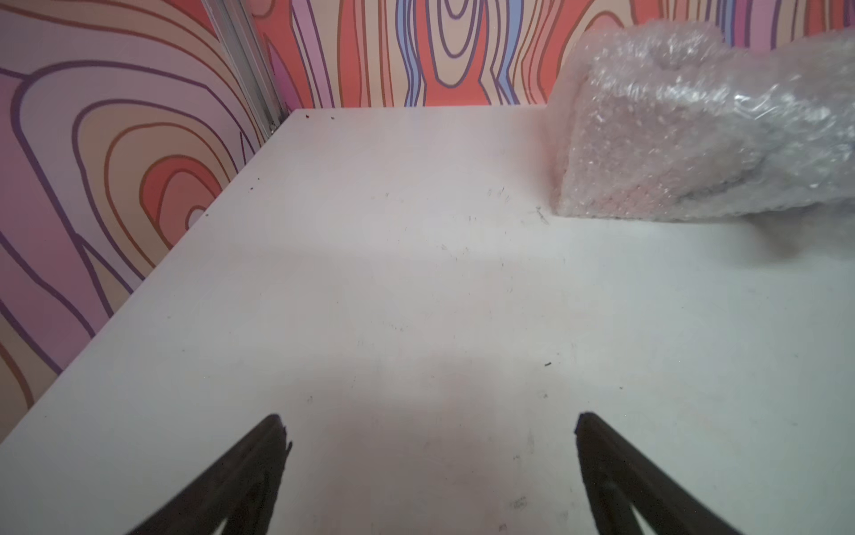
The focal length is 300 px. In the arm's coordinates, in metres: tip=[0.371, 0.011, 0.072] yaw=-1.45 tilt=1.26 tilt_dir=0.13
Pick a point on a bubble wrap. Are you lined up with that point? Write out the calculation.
Bubble wrap: at (693, 129)
Going straight down, the gripper lands at: (432, 478)
Error right in the picture ~ 0.149 m
Error up in the picture ~ 0.134 m
Picture right, in the arm's axes = (cos(yaw), sin(yaw)) = (cos(-1.45), sin(-1.45)) = (0.121, -0.993)
Picture up, in the arm's axes = (-sin(yaw), cos(yaw)) = (0.993, 0.121)
Move = error right * picture right + error up * picture up = 0.149 * (0.121, -0.993) + 0.134 * (0.993, 0.121) = (0.151, -0.132) m
New position = tip + move = (0.371, 0.011) + (0.151, -0.132) = (0.522, -0.121) m
Length of the move = sqrt(0.151**2 + (-0.132)**2) = 0.201 m
Lined up (within 0.02 m)? 0.201 >= 0.02, so no
